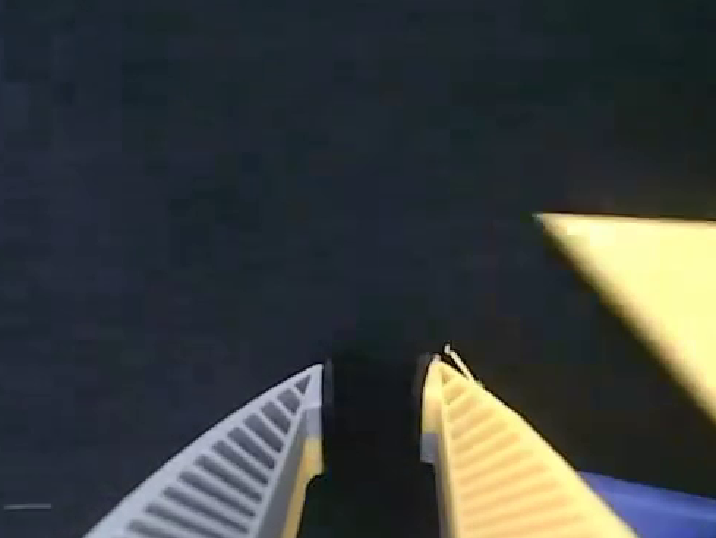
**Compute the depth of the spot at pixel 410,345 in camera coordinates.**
~123 millimetres

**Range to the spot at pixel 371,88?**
~113 millimetres

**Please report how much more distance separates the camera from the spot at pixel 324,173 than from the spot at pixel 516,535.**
~34 millimetres

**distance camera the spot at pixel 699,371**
~126 millimetres

